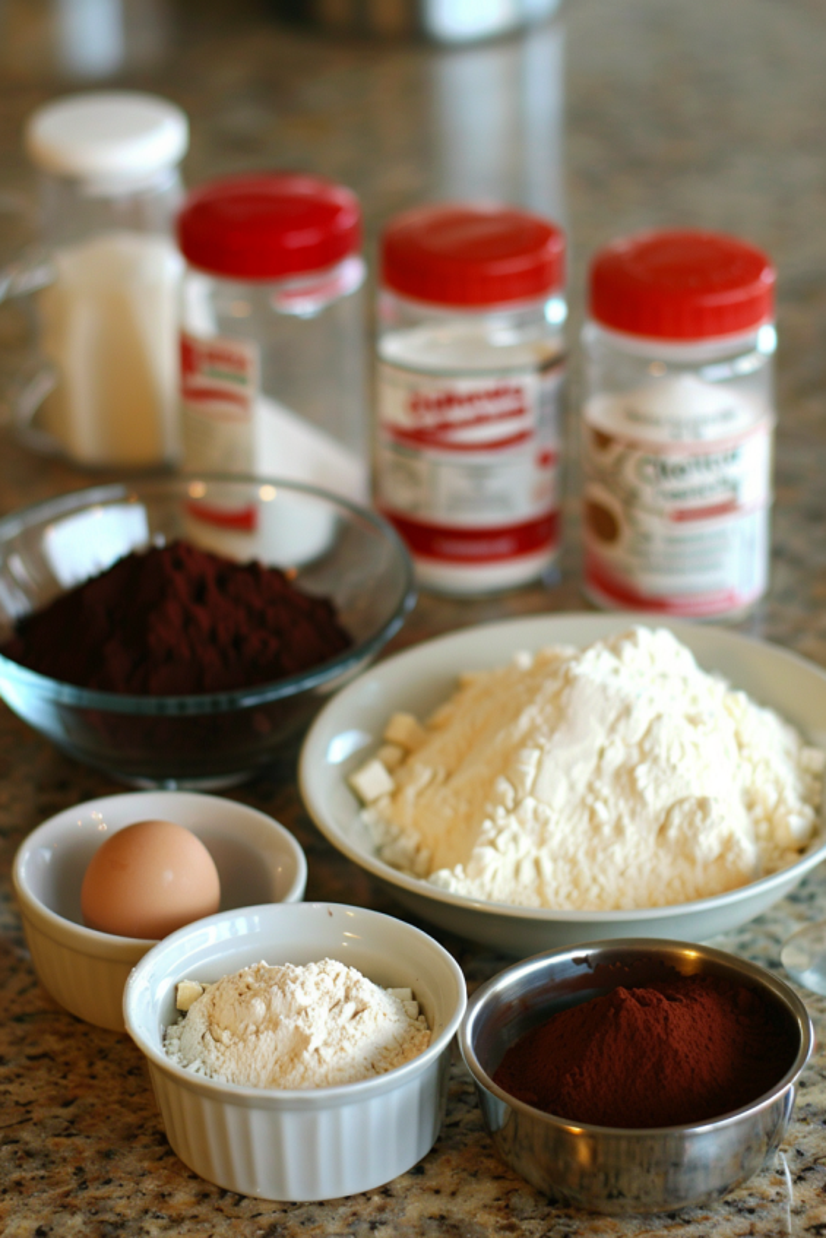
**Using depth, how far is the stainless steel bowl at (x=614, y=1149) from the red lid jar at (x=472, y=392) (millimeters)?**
Around 370 millimeters.

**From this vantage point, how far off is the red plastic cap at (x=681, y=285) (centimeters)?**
The depth is 85.7 centimeters.

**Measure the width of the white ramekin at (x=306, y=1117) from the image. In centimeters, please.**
I'd estimate 10.0 centimeters.

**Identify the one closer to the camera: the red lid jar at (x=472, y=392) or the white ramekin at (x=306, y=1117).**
The white ramekin.

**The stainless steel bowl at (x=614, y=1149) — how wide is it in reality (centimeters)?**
Somewhere near 9.8 centimeters.

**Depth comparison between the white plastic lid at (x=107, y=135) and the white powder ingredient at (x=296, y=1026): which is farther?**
The farther one is the white plastic lid.

